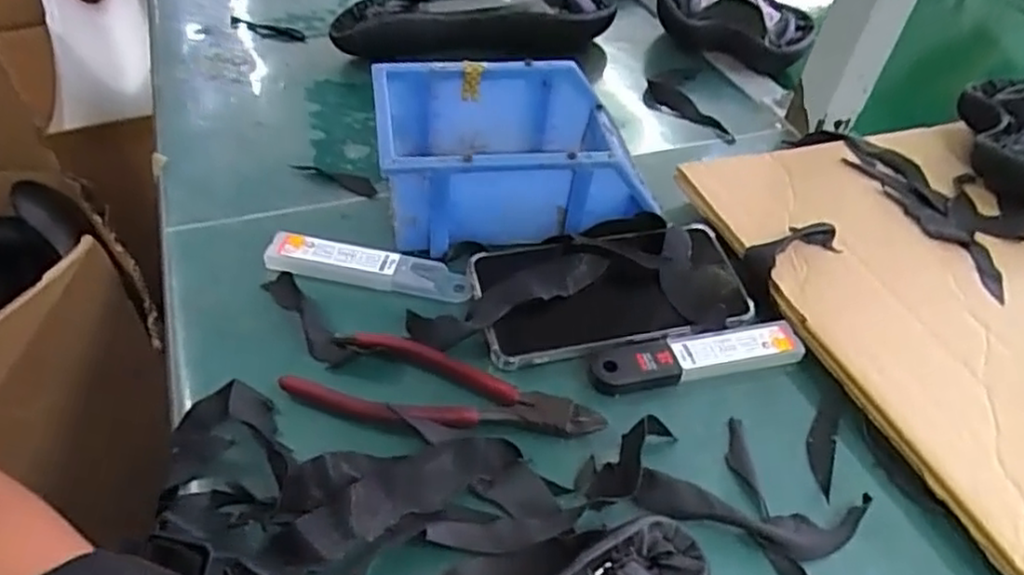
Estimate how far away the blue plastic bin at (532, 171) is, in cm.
46.8
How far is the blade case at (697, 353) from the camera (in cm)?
40.3
